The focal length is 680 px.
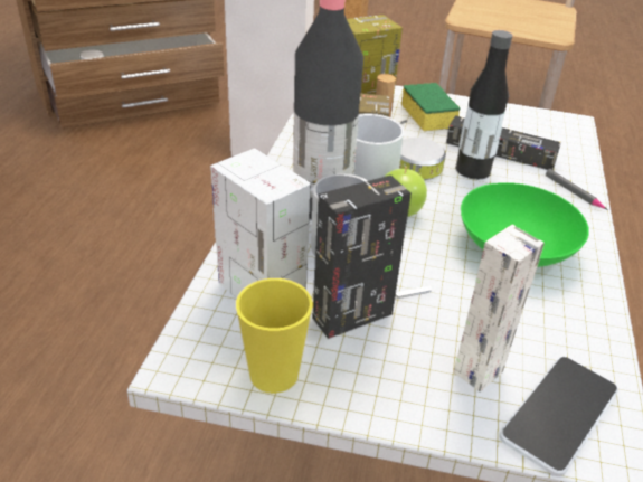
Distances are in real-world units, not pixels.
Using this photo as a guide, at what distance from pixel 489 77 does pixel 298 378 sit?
543 millimetres

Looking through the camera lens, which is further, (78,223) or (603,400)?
(78,223)

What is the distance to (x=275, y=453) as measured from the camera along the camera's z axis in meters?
1.459

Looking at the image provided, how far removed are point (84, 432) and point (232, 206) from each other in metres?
0.949

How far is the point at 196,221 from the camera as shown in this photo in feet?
6.893

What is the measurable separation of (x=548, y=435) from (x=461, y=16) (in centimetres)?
194.9

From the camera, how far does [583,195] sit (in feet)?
3.445

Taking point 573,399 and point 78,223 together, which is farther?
point 78,223

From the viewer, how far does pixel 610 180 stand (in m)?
2.417

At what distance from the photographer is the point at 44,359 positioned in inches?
64.75

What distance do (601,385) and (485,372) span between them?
0.141 meters

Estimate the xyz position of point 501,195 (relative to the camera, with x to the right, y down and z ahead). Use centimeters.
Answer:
(26.9, -6.9, 99.9)

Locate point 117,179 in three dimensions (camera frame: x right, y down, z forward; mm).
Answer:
(-662, -200, 2264)

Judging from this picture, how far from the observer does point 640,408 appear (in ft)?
2.391

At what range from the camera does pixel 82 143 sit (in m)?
2.430

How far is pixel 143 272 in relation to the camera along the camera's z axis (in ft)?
6.255

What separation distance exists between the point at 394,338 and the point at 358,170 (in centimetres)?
30.0

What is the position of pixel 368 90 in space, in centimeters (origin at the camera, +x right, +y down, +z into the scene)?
(8.4, -26.9, 121.0)

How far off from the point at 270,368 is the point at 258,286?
8.5cm

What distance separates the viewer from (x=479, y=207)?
0.984 metres
